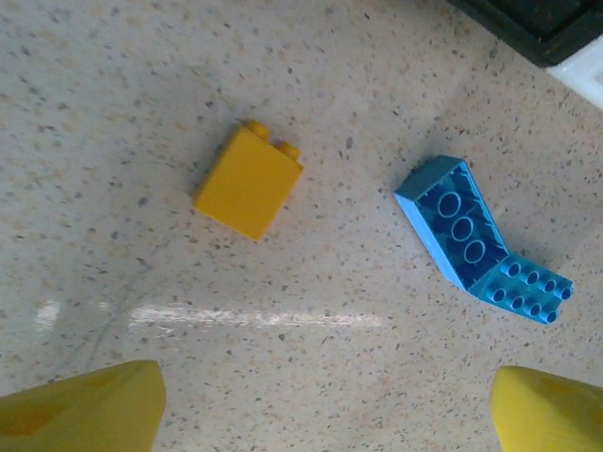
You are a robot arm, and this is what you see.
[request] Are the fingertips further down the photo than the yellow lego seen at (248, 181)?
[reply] Yes.
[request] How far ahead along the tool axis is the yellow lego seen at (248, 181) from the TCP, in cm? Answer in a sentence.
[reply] Measured along the approach axis, the fingertips are short of the yellow lego seen at (248, 181) by 8.6 centimeters.
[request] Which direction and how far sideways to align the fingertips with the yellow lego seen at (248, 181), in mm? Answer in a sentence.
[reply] The lateral offset of the yellow lego seen at (248, 181) from the gripper fingertips is 33 millimeters left.
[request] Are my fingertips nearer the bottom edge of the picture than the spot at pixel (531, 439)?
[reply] No.
